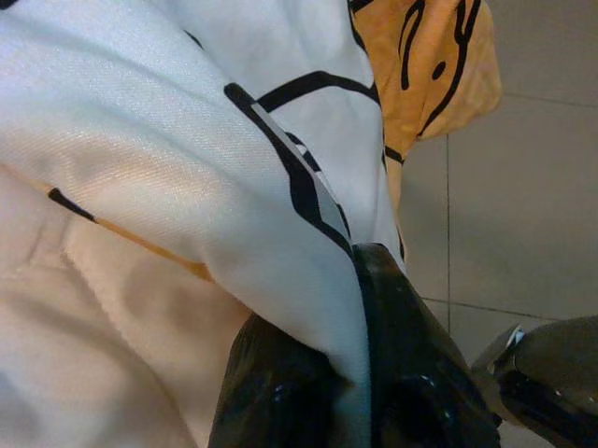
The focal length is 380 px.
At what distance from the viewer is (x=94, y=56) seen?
6.4 cm

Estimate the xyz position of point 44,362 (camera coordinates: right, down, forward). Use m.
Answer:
(-0.058, 0.031, 0.085)

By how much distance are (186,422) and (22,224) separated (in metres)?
0.061

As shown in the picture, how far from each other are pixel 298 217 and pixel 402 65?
202 millimetres

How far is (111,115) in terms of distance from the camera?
0.059 meters

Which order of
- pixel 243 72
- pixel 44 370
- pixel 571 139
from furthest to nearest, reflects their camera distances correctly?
pixel 571 139 > pixel 243 72 > pixel 44 370

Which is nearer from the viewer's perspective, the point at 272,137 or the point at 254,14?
the point at 272,137

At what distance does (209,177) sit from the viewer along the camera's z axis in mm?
58

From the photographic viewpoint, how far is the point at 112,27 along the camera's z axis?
0.066 m

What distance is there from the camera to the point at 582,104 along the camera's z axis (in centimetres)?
88.6

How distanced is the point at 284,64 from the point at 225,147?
2.71 inches

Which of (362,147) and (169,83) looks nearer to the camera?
(169,83)

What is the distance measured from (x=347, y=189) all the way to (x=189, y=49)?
7.1 cm

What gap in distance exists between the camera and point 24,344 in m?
0.084

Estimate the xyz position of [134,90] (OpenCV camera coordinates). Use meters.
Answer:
(-0.028, -0.022, 0.062)

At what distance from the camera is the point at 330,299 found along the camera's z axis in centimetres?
6.1

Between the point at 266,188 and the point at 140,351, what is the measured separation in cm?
5.7

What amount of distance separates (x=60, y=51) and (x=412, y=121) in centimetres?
22.9

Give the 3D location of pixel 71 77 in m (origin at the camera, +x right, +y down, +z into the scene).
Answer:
(-0.038, -0.024, 0.061)

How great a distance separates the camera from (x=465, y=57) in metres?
0.264

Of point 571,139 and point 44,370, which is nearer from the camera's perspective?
point 44,370

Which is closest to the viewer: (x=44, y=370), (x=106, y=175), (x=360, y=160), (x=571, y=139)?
(x=106, y=175)

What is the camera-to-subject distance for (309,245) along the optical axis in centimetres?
6.3
